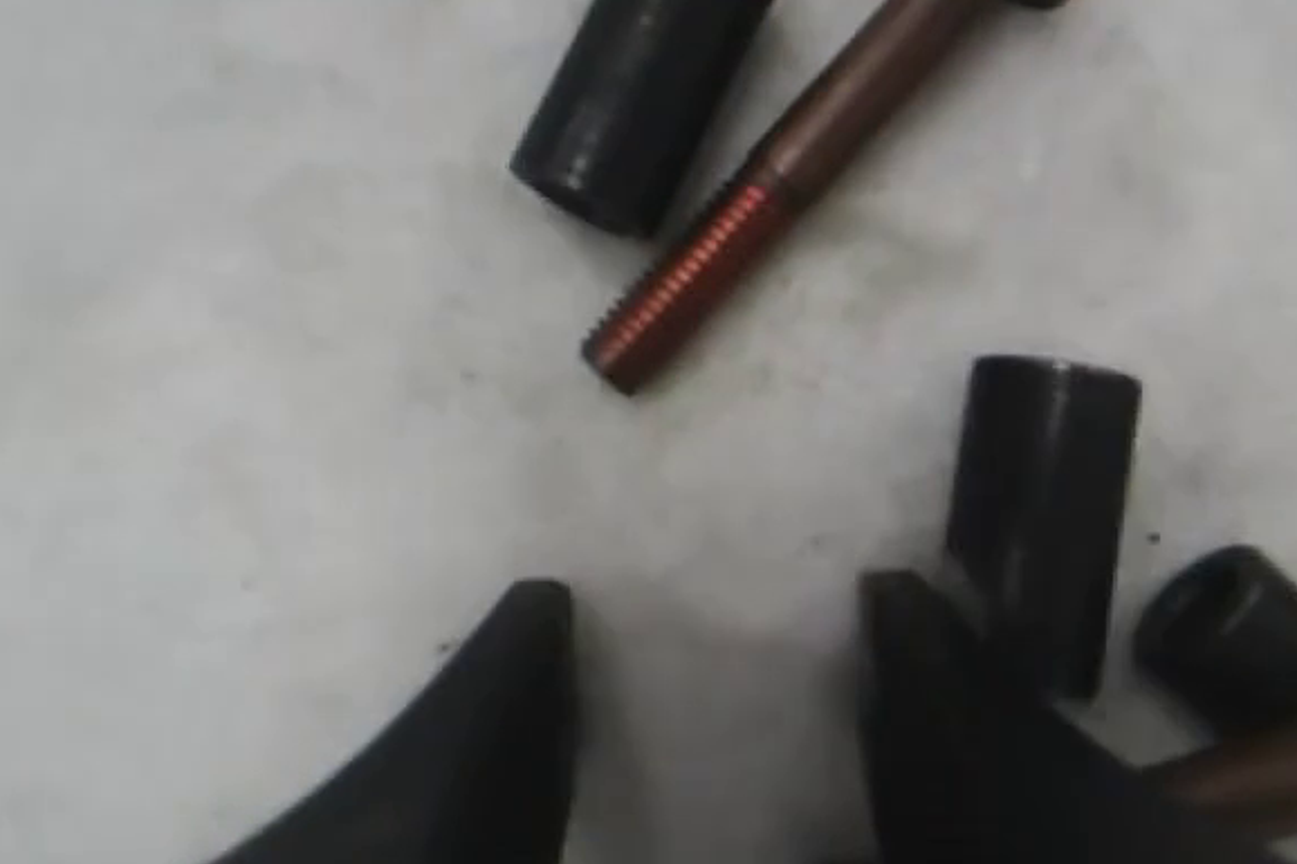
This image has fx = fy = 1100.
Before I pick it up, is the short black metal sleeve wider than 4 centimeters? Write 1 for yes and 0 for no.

0

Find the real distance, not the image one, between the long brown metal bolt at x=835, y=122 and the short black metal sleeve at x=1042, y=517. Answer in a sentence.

The distance from the long brown metal bolt to the short black metal sleeve is 4.8 centimeters.

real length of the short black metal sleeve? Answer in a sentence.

The span of the short black metal sleeve along its longest direction is 3.1 centimeters.

